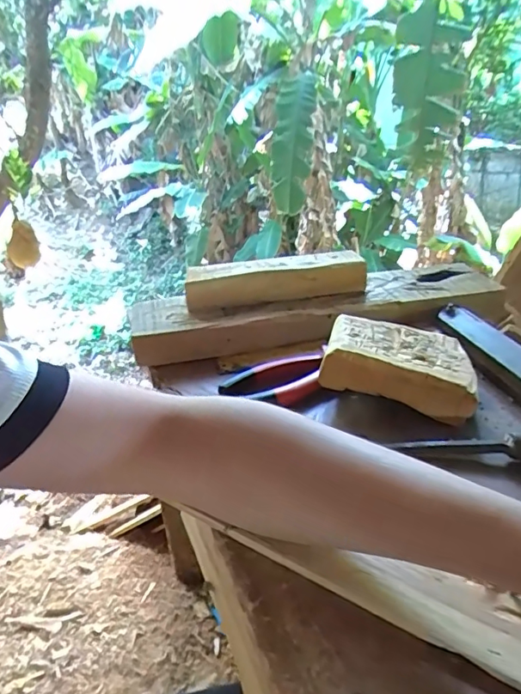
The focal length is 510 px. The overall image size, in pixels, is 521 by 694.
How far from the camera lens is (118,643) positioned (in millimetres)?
1078

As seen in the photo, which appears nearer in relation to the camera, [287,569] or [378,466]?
[378,466]

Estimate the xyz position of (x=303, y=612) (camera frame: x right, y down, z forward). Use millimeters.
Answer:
(26, 157, 300)

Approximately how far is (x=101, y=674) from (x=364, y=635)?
0.963 m

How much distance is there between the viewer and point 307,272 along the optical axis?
0.611 meters

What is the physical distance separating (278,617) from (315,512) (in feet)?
0.228

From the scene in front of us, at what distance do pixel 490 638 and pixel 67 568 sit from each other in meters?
1.350

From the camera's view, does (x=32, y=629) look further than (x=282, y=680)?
Yes

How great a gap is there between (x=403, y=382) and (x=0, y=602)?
1248 millimetres

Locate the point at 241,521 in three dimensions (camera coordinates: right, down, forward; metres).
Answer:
(-0.012, 0.112, 0.326)

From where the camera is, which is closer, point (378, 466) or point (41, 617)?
point (378, 466)

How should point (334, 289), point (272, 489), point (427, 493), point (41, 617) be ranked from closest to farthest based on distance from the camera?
point (427, 493) < point (272, 489) < point (334, 289) < point (41, 617)

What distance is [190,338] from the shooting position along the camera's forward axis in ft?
1.871

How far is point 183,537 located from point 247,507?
0.937m

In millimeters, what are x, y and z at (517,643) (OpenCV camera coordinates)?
(137, 158, 272)

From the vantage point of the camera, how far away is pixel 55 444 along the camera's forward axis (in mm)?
306

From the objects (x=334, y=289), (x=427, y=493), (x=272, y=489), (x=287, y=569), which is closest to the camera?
(x=427, y=493)

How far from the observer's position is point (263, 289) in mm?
616

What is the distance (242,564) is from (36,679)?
0.971 m

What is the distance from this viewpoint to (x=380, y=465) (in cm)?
27.5

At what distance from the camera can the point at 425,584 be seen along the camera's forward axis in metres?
0.305

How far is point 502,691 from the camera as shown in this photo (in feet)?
0.841

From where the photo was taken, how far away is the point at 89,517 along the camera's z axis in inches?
81.28
